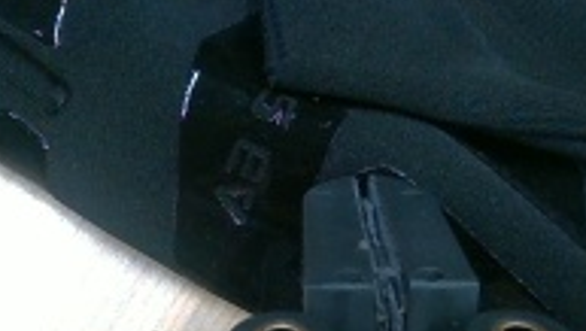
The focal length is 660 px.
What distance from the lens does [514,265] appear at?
0.10 metres

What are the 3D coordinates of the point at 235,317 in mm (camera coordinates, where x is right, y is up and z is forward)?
(-9, -23, 97)

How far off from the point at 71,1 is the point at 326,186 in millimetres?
56

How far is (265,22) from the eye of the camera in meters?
0.12

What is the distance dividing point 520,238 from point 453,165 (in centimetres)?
1.6

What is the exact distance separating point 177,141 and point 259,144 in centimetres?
1.3

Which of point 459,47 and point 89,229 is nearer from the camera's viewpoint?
point 89,229

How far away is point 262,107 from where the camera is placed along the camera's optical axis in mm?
109

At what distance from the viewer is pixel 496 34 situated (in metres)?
0.14

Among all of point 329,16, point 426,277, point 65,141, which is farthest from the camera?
point 329,16

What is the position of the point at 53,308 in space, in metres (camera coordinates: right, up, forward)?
(-0.040, -0.024, 0.109)

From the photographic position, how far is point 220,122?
106mm

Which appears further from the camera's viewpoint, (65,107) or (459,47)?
(459,47)

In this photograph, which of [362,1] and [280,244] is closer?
[280,244]

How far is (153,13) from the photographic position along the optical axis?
0.392 feet

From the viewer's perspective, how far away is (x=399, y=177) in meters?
0.11

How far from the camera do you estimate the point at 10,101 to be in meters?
0.10

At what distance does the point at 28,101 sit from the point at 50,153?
10 mm

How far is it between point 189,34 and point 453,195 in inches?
2.08

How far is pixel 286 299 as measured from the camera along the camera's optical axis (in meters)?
0.10

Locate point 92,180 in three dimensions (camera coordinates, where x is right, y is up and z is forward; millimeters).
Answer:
(-30, -2, 101)

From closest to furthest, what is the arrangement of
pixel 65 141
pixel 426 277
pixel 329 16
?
pixel 426 277
pixel 65 141
pixel 329 16

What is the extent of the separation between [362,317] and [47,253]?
0.189ft
